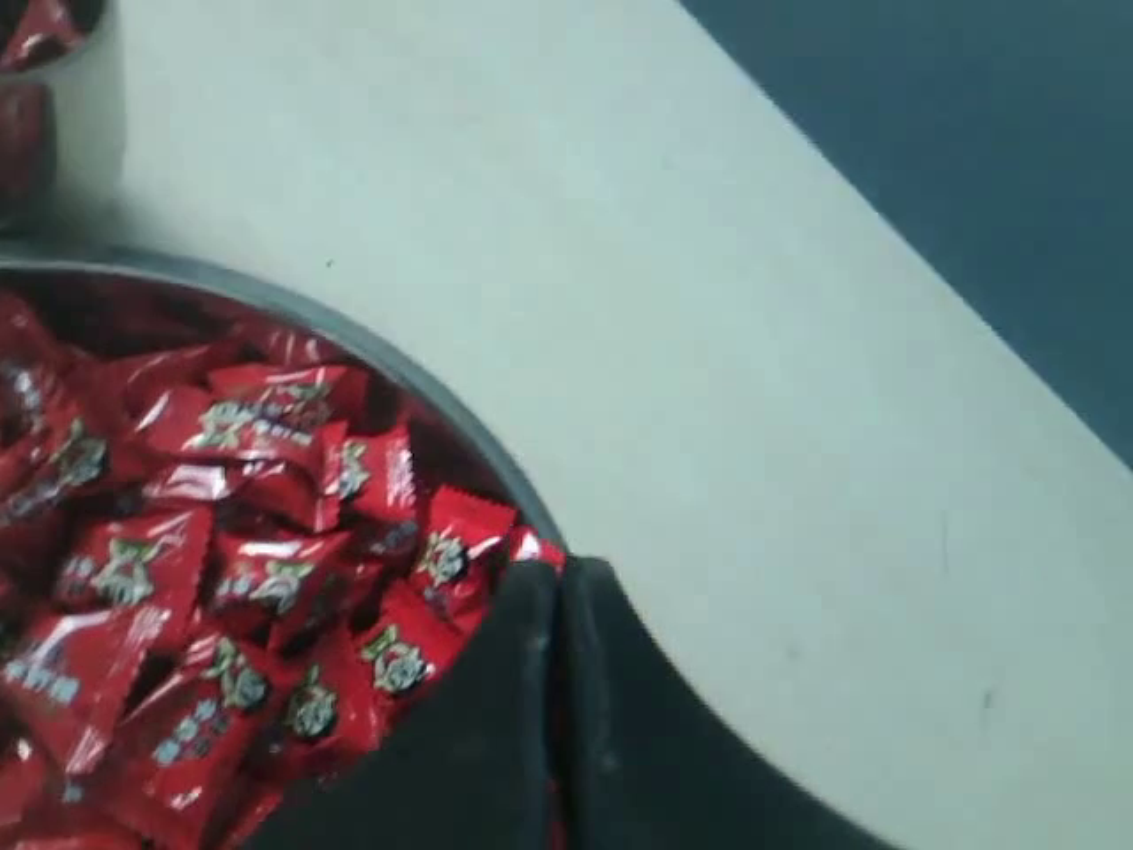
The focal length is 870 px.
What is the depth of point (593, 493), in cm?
28.1
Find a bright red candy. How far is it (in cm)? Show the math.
Pixel: (131, 562)
Edge pixels: (72, 550), (197, 584)
Size in pixels = sqrt((197 - 72)^2 + (584 - 550)^2) = 130 px
Real size: about 2.8 cm
Distance = focal length * real size / size in pixels = 870 * 2.8 / 130 = 18.7 cm
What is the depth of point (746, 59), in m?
0.44
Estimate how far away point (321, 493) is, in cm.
21.0
